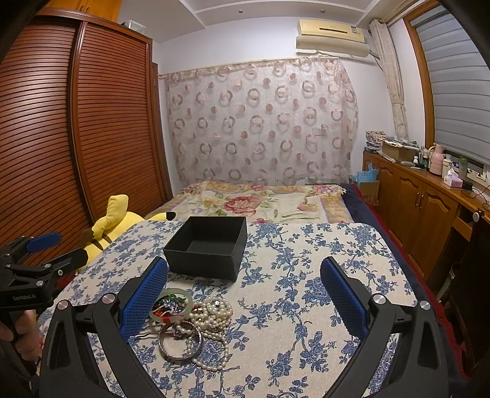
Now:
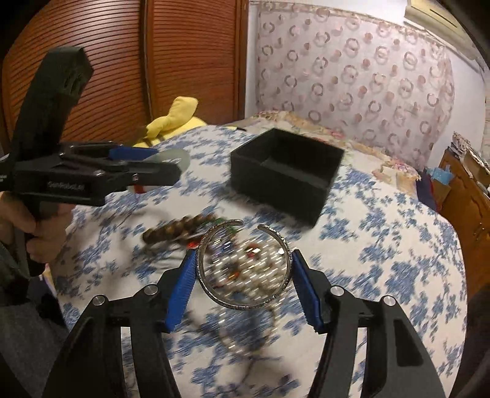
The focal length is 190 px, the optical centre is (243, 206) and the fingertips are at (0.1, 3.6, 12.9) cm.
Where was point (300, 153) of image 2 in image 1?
[214, 231]
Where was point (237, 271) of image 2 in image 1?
[191, 323]
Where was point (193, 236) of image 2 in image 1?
[156, 309]
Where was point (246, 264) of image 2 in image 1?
[195, 318]
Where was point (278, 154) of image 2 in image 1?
[200, 235]
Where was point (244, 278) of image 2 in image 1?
[196, 326]
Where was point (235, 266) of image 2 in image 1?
[189, 321]
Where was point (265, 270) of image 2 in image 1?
[207, 318]
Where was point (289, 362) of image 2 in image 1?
[245, 367]
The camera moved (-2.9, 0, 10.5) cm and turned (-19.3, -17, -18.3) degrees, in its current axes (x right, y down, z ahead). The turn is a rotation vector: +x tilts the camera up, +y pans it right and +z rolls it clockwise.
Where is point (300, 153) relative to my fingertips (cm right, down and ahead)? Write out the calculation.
In image 1: (214, 231)
Lens distortion: too large to triangulate
Depth by eye ≈ 29.8 cm
Right of the camera ≈ 9.6 cm
Down from the camera ≈ -8.9 cm
Offset = (right, down, depth) - fingertips = (9.6, -8.9, 29.8) - (0.1, 3.6, 12.9) = (9.5, -12.5, 16.9) cm
If I closed now, would that point be between the fingertips? no
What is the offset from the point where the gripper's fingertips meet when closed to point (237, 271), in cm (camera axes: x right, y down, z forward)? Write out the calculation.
In image 1: (191, 323)
Lens distortion: too large to triangulate
Depth by eye ≈ 12.7 cm
Right of the camera ≈ -0.4 cm
Down from the camera ≈ 4.6 cm
Offset = (right, down, depth) - fingertips = (-0.4, 4.6, 12.7) - (0.1, 3.6, 12.9) = (-0.5, 1.0, -0.2) cm
If I closed now, would that point be between the fingertips? yes
